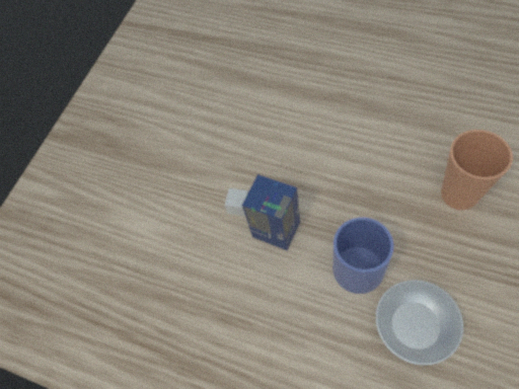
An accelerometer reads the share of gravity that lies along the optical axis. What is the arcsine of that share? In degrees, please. 61
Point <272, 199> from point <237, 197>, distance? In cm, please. 11
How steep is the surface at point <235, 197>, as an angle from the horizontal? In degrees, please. 0
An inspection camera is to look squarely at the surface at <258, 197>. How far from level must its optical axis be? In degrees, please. 90
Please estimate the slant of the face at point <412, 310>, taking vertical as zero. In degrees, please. 90
